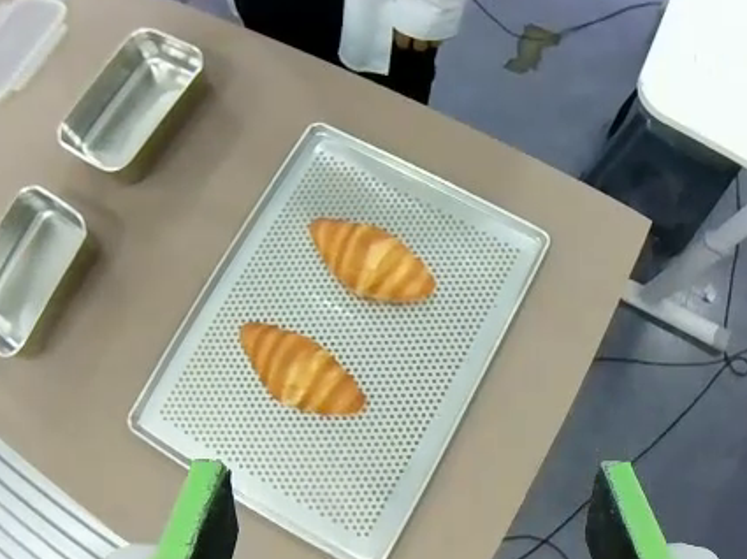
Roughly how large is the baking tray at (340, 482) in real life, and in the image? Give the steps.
Physical span ≈ 41.1 cm
Opposite edges: (247, 506), (431, 174)
Span in the image = sqrt((431 - 247)^2 + (506 - 174)^2) = 380 px
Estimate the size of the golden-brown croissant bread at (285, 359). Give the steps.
Physical span ≈ 13.0 cm
Opposite edges: (250, 324), (339, 413)
Span in the image = sqrt((339 - 250)^2 + (413 - 324)^2) = 126 px
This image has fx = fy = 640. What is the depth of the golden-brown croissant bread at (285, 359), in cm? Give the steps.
Distance from the camera = focal length * physical span / span in the image = 640 * 13.0 / 126 = 66.0 cm
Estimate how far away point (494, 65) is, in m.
1.79
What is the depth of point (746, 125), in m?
0.75
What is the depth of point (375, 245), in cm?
64.0
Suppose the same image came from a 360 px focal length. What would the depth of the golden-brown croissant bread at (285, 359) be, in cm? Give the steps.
Distance from the camera = focal length * physical span / span in the image = 360 * 13.0 / 126 = 37.1 cm
